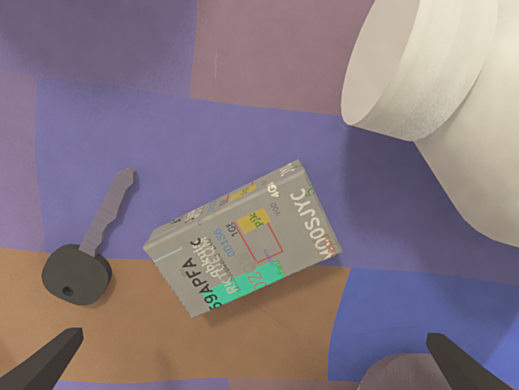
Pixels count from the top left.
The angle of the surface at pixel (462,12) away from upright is 66 degrees.
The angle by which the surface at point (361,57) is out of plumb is 0 degrees.
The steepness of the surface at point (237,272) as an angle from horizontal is 0 degrees.
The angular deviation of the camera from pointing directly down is 19 degrees.
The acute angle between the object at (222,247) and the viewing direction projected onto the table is 68 degrees.
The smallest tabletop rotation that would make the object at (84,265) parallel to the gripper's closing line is 59 degrees.
